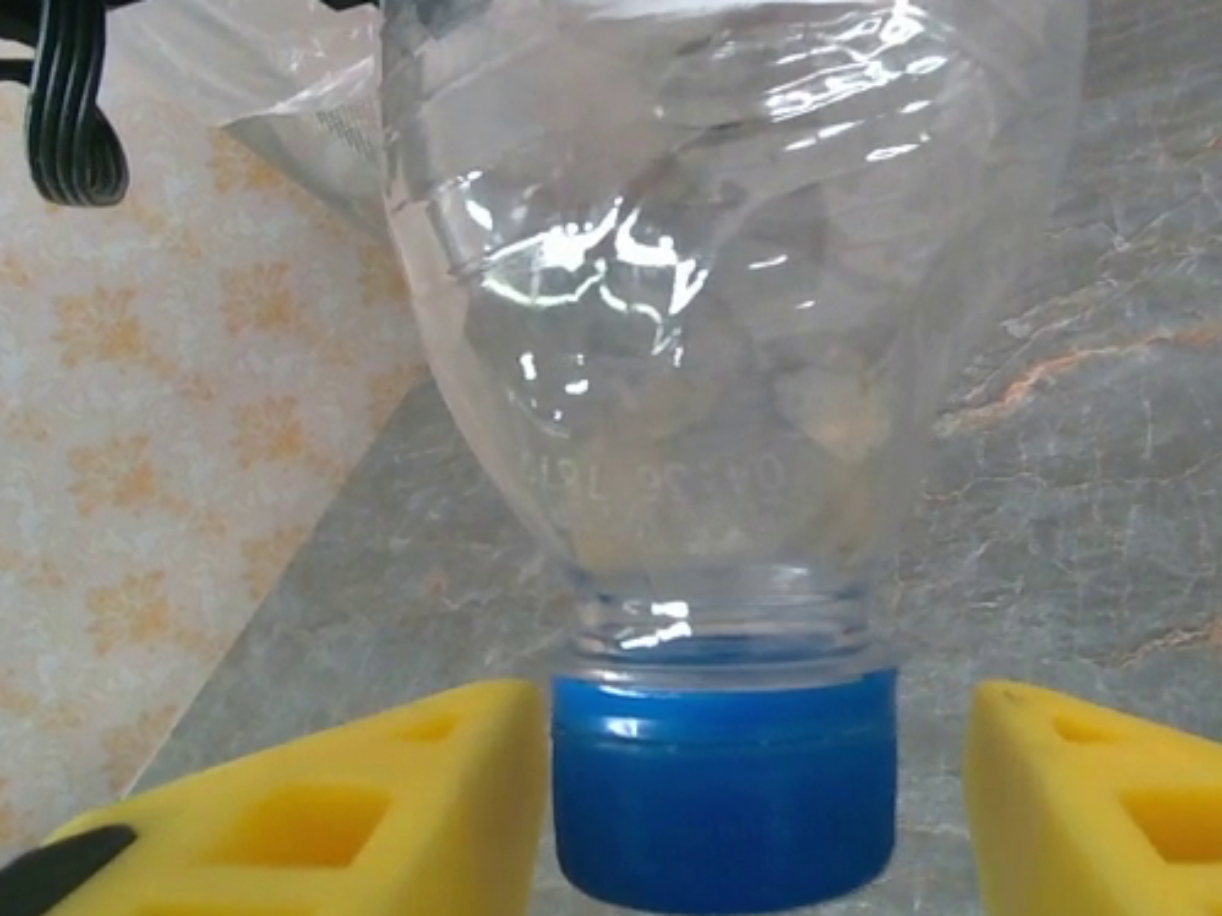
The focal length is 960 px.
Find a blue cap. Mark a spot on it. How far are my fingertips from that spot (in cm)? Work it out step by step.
Where the fingertips would meet: pixel (758, 726), depth ≈ 9.3 cm
Blue cap: pixel (748, 802), depth ≈ 7.7 cm
Ahead = object depth - fingertip depth = 7.7 - 9.3 = -1.6 cm
Right of the fingertips ≈ -0.1 cm
Down from the fingertips ≈ 0.0 cm
Distance = √(ahead² + right² + down²) = √((-1.6)² + (-0.1)² + 0.0²) = 1.6 cm
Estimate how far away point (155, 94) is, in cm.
59.8
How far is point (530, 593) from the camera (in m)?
0.43
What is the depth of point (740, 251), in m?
0.08
